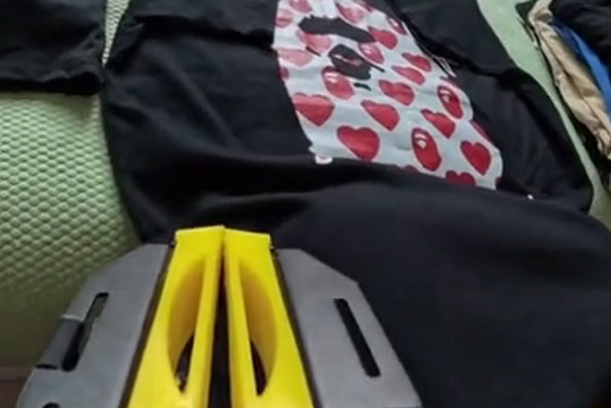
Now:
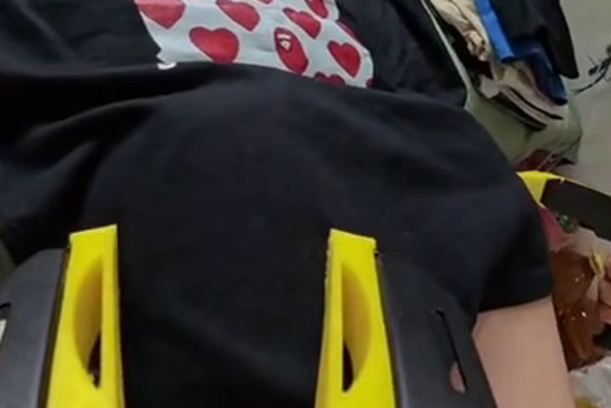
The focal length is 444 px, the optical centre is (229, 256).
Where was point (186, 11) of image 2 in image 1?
[335, 111]
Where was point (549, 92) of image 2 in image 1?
out of view
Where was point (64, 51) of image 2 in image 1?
[231, 139]
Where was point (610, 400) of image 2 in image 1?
out of view
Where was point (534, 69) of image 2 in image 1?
out of view
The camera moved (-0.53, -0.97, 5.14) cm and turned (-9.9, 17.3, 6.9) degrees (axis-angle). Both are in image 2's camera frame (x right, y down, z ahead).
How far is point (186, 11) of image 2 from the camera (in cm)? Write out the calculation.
Same point in image 1: (335, 111)
Lens distortion: too large to triangulate
Depth ≈ 33.8 cm
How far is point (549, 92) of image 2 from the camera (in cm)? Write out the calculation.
Same point in image 1: out of view, so can't triangulate
Depth ≈ 58.3 cm
